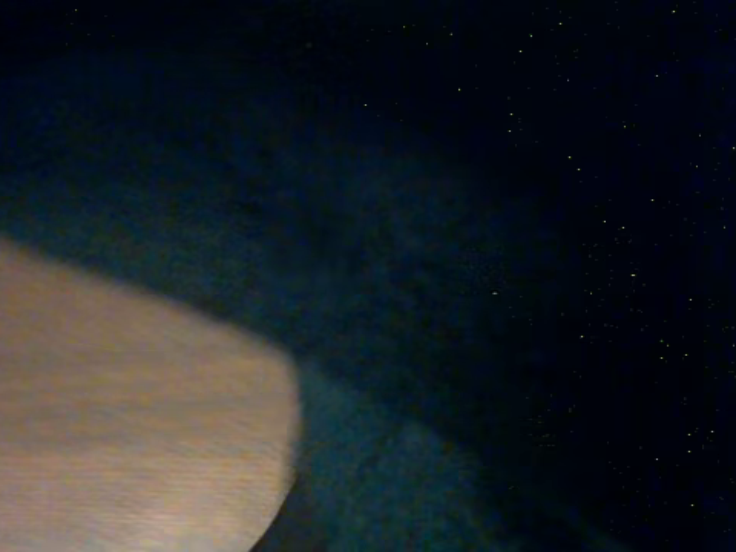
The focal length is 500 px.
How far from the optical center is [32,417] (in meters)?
0.22

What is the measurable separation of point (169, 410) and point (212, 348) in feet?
0.10

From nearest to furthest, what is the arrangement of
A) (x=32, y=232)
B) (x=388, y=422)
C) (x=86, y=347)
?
1. (x=388, y=422)
2. (x=86, y=347)
3. (x=32, y=232)

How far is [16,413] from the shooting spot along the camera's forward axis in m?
0.22

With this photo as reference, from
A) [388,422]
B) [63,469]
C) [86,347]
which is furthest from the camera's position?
[86,347]

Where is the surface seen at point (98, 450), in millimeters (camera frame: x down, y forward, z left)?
(73, 206, 113)

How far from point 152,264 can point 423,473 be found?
15.9 cm

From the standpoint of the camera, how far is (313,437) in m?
0.19

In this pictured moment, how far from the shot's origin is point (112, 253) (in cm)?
24.6

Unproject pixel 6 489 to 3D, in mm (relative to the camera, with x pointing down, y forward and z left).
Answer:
(90, 205, 152)

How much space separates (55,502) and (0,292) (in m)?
0.12

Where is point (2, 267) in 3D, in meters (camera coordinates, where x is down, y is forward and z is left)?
(-0.004, 0.255, 0.191)

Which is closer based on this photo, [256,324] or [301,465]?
[301,465]

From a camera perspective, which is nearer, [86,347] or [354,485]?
[354,485]

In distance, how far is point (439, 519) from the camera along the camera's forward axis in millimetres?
167

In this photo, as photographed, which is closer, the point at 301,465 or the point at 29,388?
the point at 301,465

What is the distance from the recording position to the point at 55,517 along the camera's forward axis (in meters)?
0.20

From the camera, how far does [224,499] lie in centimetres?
18.9

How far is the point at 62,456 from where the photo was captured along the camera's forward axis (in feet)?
0.68

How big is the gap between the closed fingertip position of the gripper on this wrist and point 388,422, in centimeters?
9.0

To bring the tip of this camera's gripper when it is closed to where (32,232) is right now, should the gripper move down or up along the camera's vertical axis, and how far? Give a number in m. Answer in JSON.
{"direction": "up", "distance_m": 0.057}

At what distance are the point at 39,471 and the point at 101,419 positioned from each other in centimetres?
3.2

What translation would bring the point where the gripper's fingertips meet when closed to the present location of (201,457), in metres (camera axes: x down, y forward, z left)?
(0.039, 0.102, 0.064)

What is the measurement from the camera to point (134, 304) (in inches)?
9.12

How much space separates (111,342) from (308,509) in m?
0.20

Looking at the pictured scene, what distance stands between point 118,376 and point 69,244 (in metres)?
0.08
